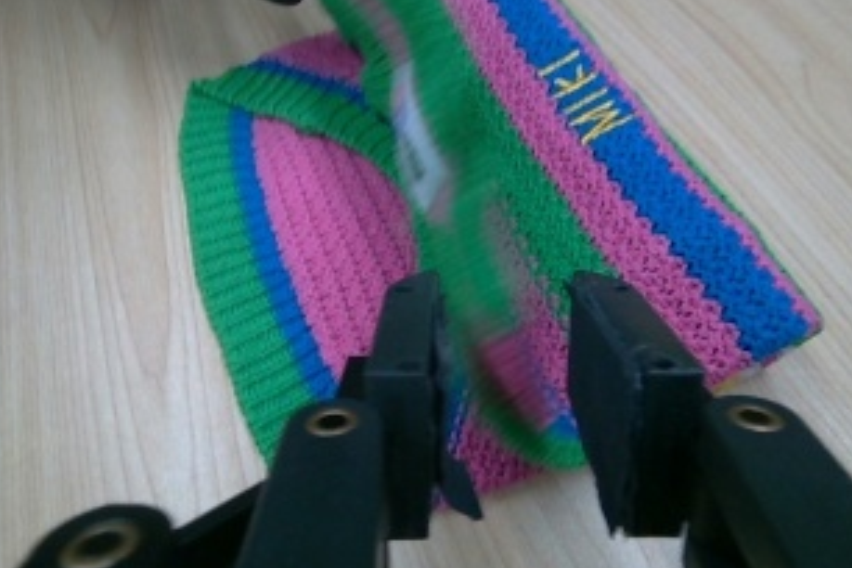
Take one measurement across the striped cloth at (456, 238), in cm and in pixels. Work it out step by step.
Real size ≈ 13.3 cm
Edge pixels: (246, 415), (630, 93)
Apparent size = √((630 - 246)² + (415 - 93)²) = 501 px
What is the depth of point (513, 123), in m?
0.170
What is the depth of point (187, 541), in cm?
6.1
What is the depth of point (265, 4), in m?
0.231
